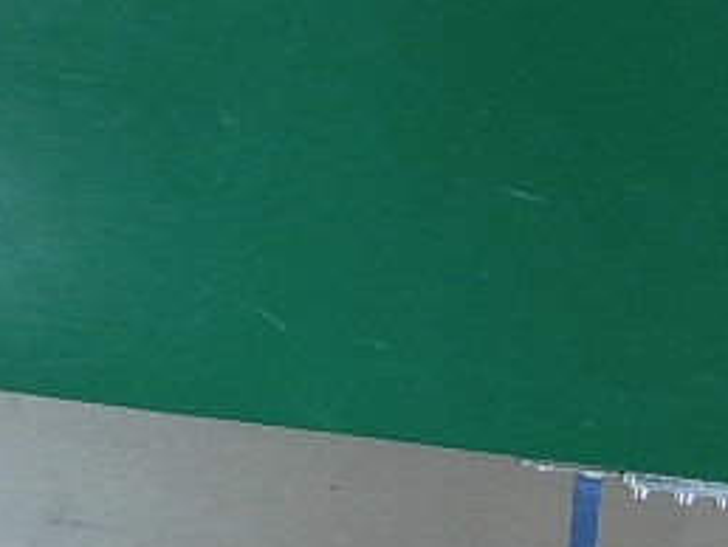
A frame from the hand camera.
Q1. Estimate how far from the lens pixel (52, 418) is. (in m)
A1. Approximately 0.477 meters

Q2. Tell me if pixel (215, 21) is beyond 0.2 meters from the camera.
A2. Yes

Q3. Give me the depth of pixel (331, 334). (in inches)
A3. Approximately 16.0 inches

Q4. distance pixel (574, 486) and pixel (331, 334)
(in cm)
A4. Approximately 12.2 centimeters

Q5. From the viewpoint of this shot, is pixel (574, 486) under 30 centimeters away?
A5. No

